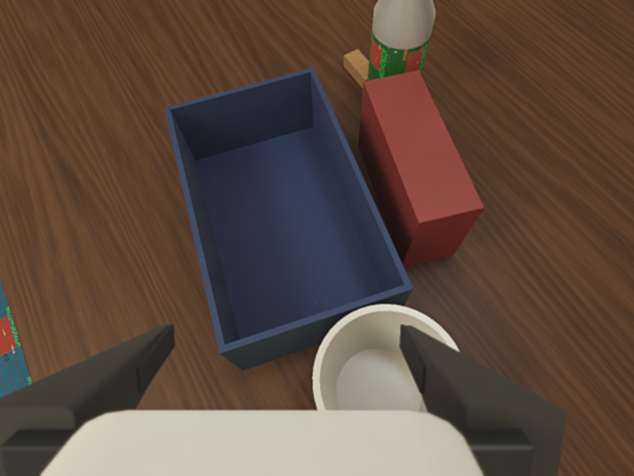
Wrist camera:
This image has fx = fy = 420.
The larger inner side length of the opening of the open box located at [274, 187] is 0.24 m.
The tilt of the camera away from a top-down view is 25°.
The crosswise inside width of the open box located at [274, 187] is 0.15 m.
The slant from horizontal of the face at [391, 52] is 90°.
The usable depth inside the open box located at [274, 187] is 0.09 m.
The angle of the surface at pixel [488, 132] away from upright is 90°.
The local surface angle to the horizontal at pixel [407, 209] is 89°.
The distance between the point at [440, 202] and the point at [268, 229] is 0.19 m.
